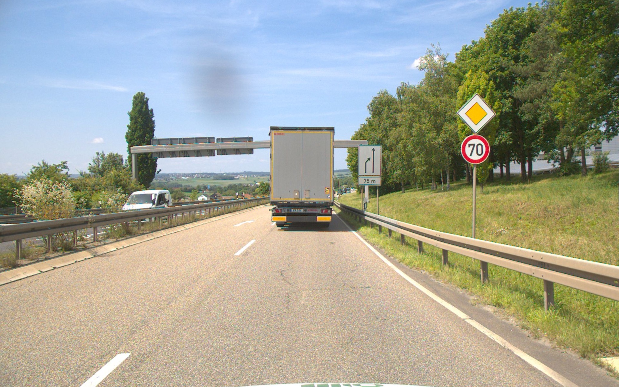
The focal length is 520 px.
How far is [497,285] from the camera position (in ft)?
25.2

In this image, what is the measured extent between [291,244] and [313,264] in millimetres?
4423

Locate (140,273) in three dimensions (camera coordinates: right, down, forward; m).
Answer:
(-3.31, 1.51, 9.90)

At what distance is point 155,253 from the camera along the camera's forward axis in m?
13.3

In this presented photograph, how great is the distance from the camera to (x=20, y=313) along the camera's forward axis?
6.61 metres

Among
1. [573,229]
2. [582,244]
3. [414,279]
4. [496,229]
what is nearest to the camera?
[414,279]

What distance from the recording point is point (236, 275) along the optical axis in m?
9.51

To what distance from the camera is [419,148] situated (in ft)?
130

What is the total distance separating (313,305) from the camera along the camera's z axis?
7.07 m

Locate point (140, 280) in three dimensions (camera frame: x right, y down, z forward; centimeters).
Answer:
(-308, 151, 918)

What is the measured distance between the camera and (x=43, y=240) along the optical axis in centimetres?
1189

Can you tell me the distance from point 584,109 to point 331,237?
11697 millimetres

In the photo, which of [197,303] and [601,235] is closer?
[197,303]

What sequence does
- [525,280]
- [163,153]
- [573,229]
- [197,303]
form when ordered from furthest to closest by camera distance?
[163,153] → [573,229] → [525,280] → [197,303]

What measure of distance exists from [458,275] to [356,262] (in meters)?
2.98

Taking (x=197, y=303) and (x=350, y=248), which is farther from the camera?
(x=350, y=248)

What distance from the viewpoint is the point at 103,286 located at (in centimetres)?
847

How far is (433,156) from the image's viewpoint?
38.8m

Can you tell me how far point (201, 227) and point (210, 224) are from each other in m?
2.56

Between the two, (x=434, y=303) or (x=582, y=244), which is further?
(x=582, y=244)

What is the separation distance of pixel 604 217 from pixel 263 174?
1159cm

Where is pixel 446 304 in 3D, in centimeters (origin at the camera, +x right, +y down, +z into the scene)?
(182, 150, 720)

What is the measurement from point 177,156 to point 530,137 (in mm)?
35937
